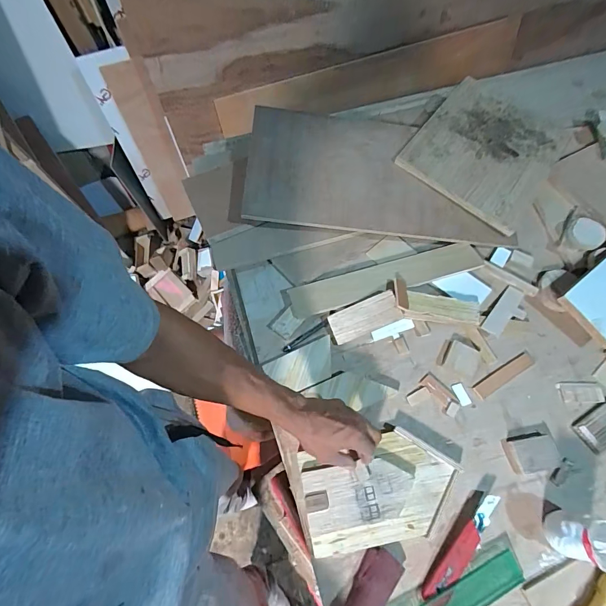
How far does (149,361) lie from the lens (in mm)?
361

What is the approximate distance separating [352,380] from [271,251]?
296 millimetres

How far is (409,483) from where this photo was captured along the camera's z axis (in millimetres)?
530

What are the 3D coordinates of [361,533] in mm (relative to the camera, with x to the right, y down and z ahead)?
(85, 336, 518)

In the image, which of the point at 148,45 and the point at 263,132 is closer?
the point at 263,132

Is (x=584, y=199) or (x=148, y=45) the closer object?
(x=584, y=199)

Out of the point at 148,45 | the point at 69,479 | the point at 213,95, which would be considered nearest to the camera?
the point at 69,479

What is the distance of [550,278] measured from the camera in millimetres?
686

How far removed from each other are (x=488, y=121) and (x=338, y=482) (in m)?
0.804

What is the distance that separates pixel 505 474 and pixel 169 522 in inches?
20.09

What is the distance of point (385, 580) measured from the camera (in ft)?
1.600

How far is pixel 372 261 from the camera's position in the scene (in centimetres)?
72.1

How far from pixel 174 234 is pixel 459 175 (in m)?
1.276

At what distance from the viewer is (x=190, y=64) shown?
1091 mm

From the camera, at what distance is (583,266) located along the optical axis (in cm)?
70.1

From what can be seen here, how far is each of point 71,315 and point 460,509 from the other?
22.77 inches

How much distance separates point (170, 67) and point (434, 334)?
1.091m

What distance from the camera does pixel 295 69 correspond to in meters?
1.200

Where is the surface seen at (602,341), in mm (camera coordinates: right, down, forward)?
(511, 65, 605)

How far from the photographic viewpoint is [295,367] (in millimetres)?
610

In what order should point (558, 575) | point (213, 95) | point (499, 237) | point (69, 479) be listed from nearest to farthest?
point (69, 479) → point (558, 575) → point (499, 237) → point (213, 95)

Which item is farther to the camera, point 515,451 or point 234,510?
point 234,510

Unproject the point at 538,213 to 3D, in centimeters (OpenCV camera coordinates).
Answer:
(48.5, -18.5, 73.1)
